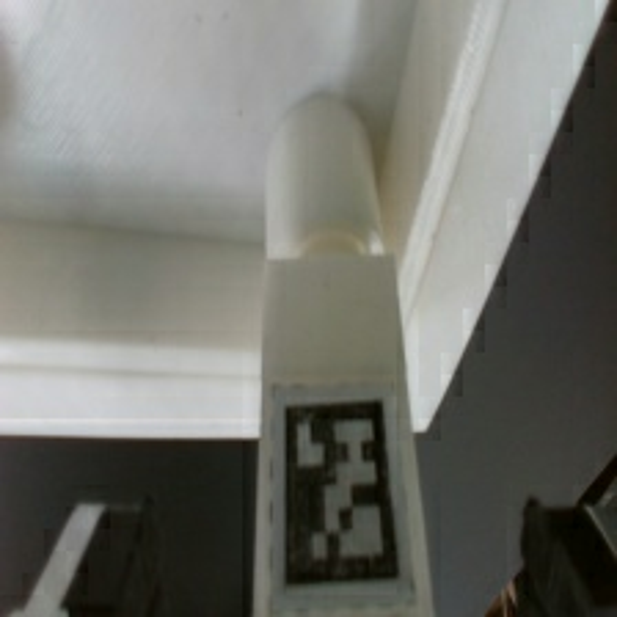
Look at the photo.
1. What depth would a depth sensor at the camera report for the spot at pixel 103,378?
13.2 centimetres
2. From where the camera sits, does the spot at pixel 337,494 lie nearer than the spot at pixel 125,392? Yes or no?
yes
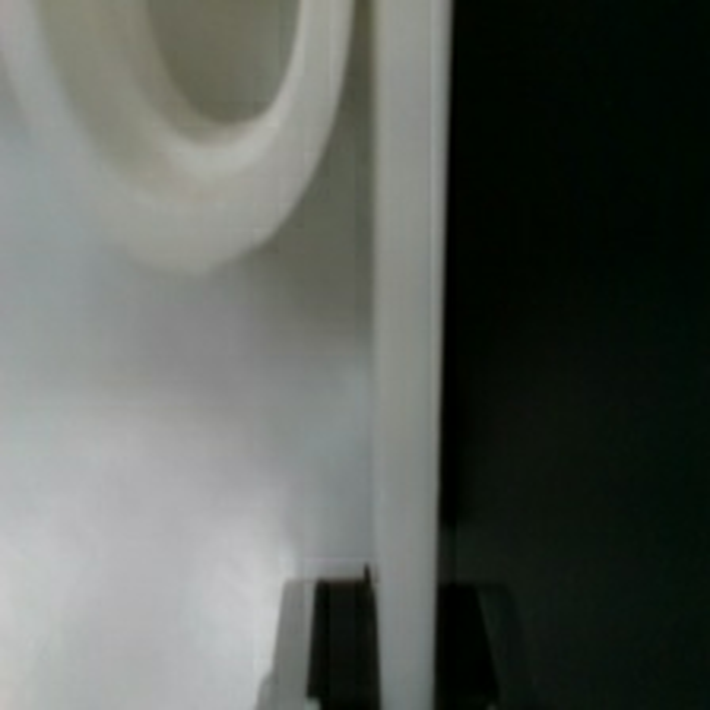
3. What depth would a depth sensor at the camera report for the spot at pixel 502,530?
12.2 centimetres
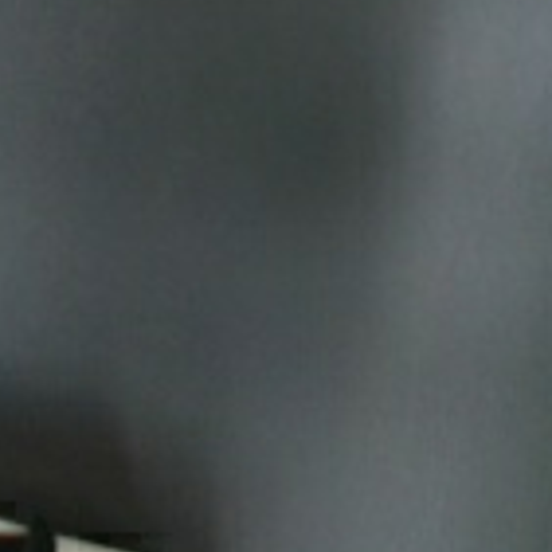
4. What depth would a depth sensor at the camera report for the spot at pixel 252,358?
14.2 centimetres
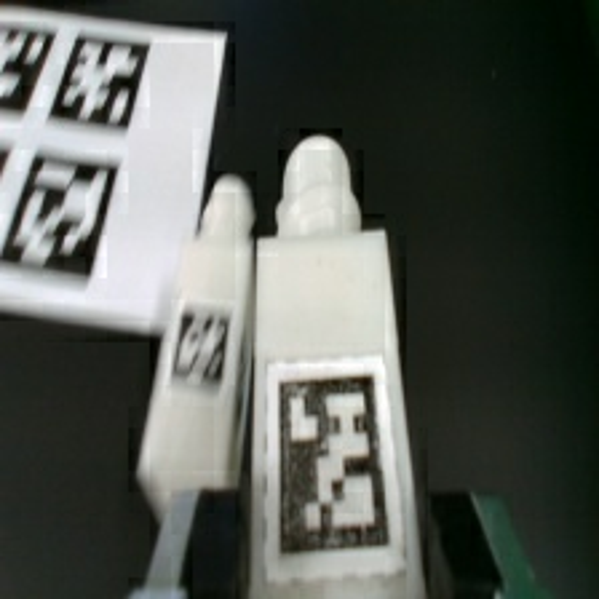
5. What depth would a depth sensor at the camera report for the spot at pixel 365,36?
27.1 centimetres
